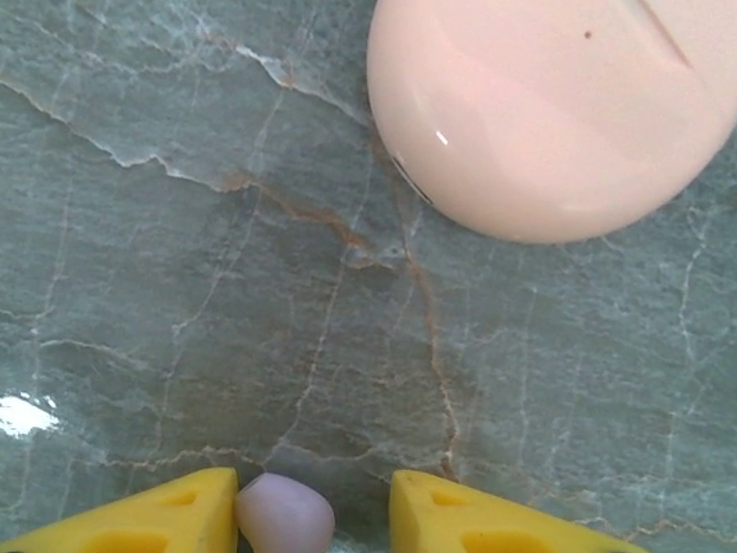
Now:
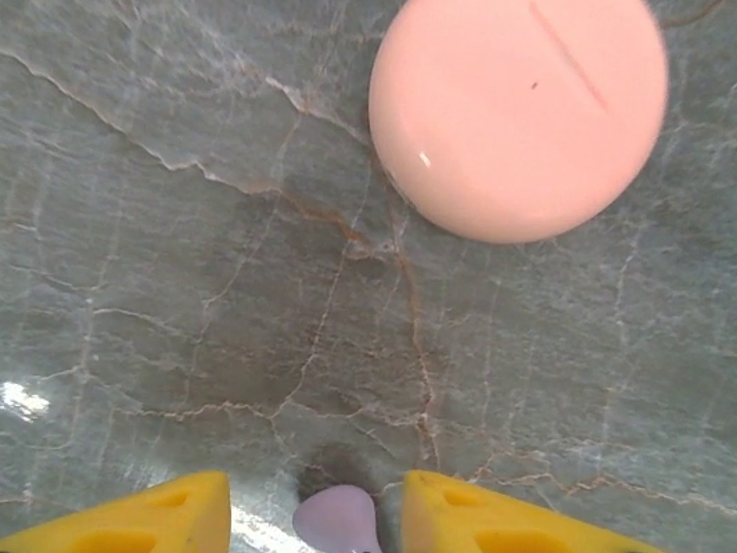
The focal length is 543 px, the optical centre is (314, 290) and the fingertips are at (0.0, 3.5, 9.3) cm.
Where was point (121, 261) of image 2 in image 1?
[70, 281]
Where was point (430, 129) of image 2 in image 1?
[448, 100]
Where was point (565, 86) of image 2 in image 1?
[628, 33]
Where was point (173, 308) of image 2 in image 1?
[137, 336]
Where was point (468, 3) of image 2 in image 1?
out of view
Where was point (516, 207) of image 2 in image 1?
[563, 196]
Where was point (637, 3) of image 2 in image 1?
out of view
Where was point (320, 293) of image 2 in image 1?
[316, 311]
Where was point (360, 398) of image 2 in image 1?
[370, 436]
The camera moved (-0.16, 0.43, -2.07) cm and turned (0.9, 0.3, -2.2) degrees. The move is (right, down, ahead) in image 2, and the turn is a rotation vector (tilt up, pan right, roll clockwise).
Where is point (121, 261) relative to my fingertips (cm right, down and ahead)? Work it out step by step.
In image 1: (70, 281)
Lens distortion: small
Without the rotation = (70, 281) rotated by (-0.9, -0.3, 2.2) degrees = (67, 280)
Parallax in x = 67 − 121 = -54 px
Pixels from centre = 67 − 314 = -247 px
Depth = (focal length × move right − pixels from centre × move ahead) / parallax = (543 × (-0.16) − (-247) × (-2.07)) / (-54) = (-86.88 − 511.29) / (-54) = -598.17 / (-54) = 11.1 cm
Right of the camera = (x − centre x) × depth / focal length = (121 − 314) × 11.1 / 543 = -3.9 cm
Down from the camera = (y − centre y) × depth / focal length = (261 − 290) × 11.1 / 543 = -0.6 cm
From the fingertips = (right, down, depth) − fingertips = (-3.9, -0.6, 11.1) − (0.0, 3.5, 9.3) = (-3.9, -4.1, 1.8) cm
If I closed now, would that point be between the fingertips? no
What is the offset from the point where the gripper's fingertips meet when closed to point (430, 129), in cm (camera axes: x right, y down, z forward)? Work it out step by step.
In image 1: (448, 100)
Lens distortion: small
Without the rotation = (448, 100) rotated by (-0.9, -0.3, 2.2) degrees = (451, 115)
Parallax in x = 451 − 430 = 21 px
Pixels from centre = 451 − 314 = 137 px
Depth = (focal length × move right − pixels from centre × move ahead) / parallax = (543 × (-0.16) − 137 × (-2.07)) / 21 = (-86.88 − (-283.59)) / 21 = 196.71 / 21 = 9.4 cm
Right of the camera = (x − centre x) × depth / focal length = (430 − 314) × 9.4 / 543 = 2.0 cm
Down from the camera = (y − centre y) × depth / focal length = (129 − 290) × 9.4 / 543 = -2.8 cm
From the fingertips = (right, down, depth) − fingertips = (2.0, -2.8, 9.4) − (0.0, 3.5, 9.3) = (2.0, -6.3, 0.1) cm
If I closed now, would that point be between the fingertips? no
